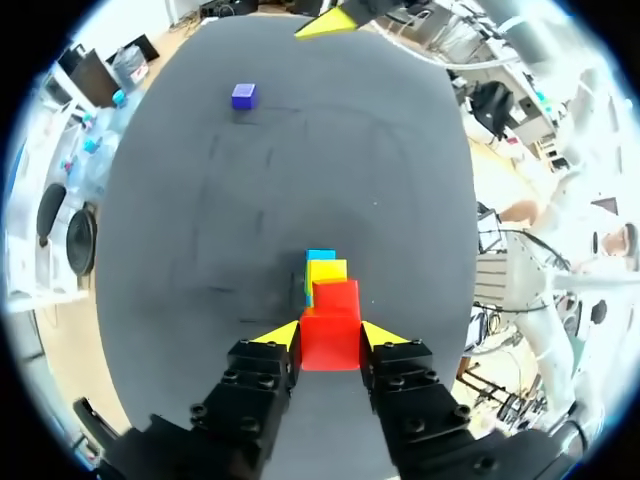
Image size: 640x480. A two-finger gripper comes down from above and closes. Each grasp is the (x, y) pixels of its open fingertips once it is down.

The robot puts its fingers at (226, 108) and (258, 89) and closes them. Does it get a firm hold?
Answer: Yes

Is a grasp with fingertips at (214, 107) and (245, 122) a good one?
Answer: No

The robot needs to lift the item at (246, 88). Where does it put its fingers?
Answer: [[229, 99], [261, 101]]

